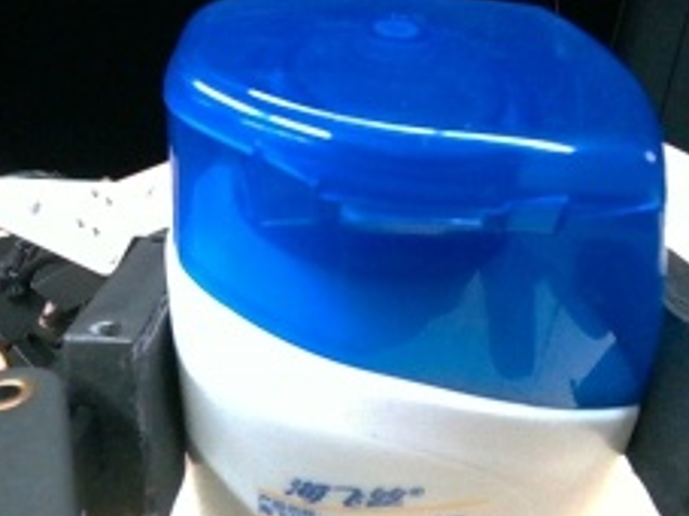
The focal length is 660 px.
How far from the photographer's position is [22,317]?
0.931ft

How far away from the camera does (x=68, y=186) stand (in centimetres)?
27.1

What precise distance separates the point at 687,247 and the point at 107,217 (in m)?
0.352

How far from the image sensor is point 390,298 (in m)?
0.062

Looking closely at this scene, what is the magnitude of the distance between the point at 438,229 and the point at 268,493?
37 millimetres

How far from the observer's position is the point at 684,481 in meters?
0.077

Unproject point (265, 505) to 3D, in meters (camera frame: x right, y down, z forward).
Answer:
(-0.009, 0.028, 0.077)

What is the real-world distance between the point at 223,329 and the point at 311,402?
0.038 feet

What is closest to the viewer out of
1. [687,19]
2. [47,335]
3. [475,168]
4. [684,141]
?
[475,168]

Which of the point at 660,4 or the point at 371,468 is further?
the point at 660,4

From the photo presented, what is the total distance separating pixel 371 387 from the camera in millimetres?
66

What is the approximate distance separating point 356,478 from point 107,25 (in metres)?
0.895

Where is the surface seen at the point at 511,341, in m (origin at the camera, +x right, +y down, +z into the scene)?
(0.016, 0.008, 0.065)

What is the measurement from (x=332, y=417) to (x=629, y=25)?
1460 millimetres

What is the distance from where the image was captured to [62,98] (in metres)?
0.855

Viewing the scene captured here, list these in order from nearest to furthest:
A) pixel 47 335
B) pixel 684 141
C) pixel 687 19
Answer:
pixel 47 335, pixel 687 19, pixel 684 141

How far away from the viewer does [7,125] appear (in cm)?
82.8

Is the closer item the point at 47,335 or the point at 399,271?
the point at 399,271

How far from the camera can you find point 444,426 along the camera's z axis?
68 mm

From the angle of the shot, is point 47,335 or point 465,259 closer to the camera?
point 465,259

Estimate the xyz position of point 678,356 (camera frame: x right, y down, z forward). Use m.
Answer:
(0.038, 0.011, 0.076)

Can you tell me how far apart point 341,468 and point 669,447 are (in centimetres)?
4.0

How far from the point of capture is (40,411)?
0.063 metres
